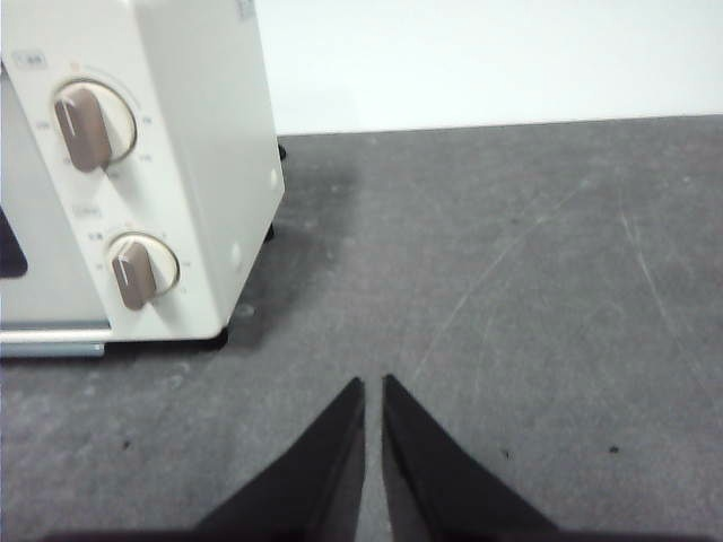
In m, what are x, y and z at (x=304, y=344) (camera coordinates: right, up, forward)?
(-0.043, -0.049, 0.329)

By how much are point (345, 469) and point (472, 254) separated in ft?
1.13

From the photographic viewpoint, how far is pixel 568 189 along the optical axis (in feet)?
1.68

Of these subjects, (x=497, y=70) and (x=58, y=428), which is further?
(x=497, y=70)

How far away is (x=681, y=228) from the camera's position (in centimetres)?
43.2

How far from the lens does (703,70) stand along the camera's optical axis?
0.65 meters

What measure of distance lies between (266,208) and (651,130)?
1.722 ft

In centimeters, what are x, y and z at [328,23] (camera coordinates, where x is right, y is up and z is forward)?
(-5.3, 30.6, 63.4)

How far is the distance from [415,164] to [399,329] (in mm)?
306

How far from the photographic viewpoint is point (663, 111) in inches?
26.76

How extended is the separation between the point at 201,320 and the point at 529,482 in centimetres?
19.1

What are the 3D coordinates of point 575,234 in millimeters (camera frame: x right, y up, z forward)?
(174, 30, 433)

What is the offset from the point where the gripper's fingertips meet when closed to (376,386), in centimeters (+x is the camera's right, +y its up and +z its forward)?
(0.3, -3.8, 17.1)

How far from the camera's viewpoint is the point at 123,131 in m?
0.23

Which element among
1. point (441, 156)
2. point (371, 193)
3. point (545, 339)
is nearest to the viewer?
point (545, 339)

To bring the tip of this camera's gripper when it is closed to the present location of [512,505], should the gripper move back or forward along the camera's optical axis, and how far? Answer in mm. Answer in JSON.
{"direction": "back", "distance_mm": 53}

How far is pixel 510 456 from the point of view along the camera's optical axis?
0.25 meters

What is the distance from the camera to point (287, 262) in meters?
0.42

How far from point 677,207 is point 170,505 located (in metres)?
0.47

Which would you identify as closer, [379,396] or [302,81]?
[379,396]

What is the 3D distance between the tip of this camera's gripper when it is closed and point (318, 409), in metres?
0.17

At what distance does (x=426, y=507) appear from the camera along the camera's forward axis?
70mm

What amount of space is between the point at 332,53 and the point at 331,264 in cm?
36.5

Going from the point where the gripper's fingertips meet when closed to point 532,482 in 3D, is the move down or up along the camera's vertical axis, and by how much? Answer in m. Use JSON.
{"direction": "down", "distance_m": 0.070}

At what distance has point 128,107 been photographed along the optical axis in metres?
0.23

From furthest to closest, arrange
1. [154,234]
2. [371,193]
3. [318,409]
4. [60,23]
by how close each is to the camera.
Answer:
[371,193]
[318,409]
[154,234]
[60,23]

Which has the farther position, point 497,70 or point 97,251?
point 497,70
